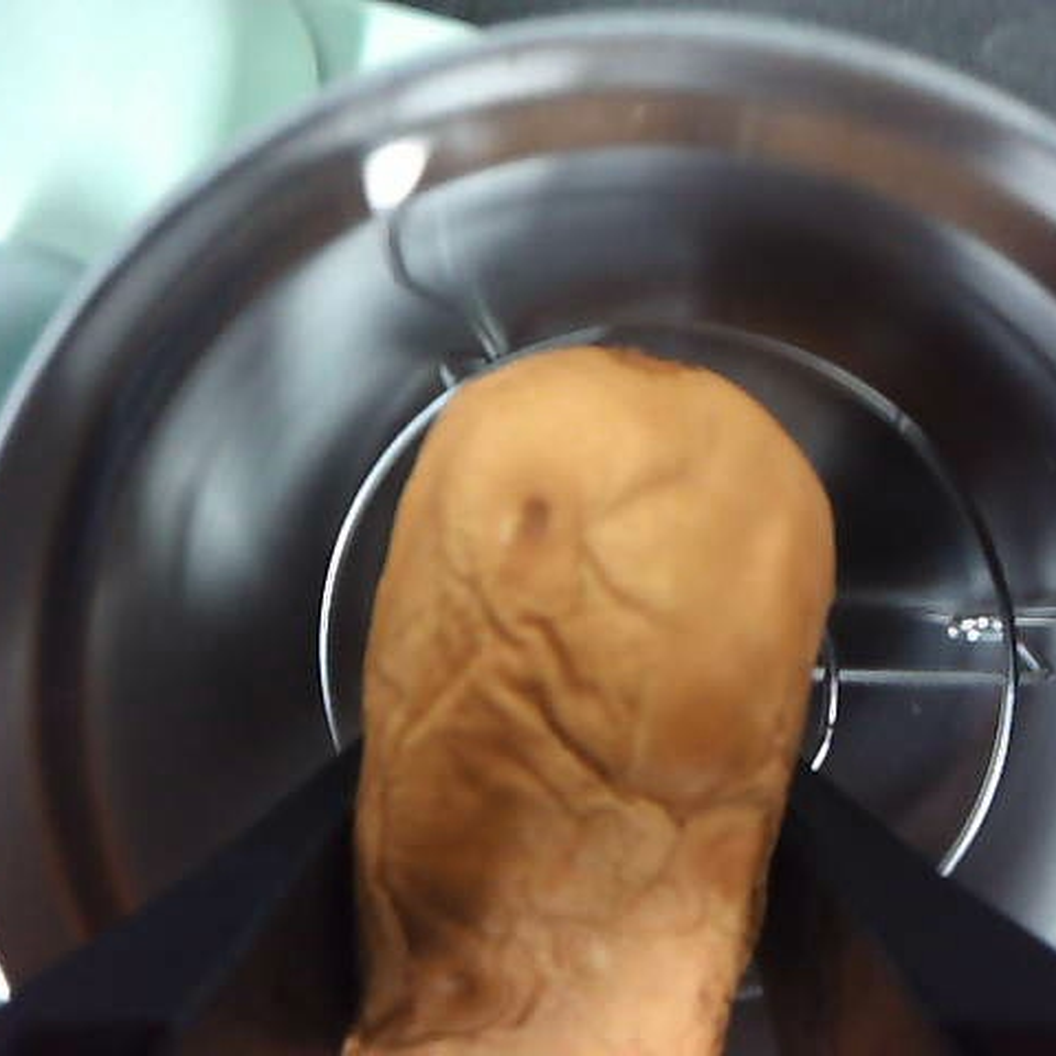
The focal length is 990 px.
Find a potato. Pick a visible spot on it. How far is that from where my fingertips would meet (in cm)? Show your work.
Where the fingertips would meet: at (560, 762), depth ≈ 12.3 cm
Potato: at (590, 707), depth ≈ 8.8 cm
Ahead = object depth − fingertip depth = 8.8 − 12.3 = -3.5 cm
Right of the fingertips ≈ 0.2 cm
Down from the fingertips ≈ -1.3 cm
Distance = √(ahead² + right² + down²) = √((-3.5)² + 0.2² + (-1.3)²) = 3.7 cm
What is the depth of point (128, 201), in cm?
20.0
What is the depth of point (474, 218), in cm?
13.3
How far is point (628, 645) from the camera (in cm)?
8.7
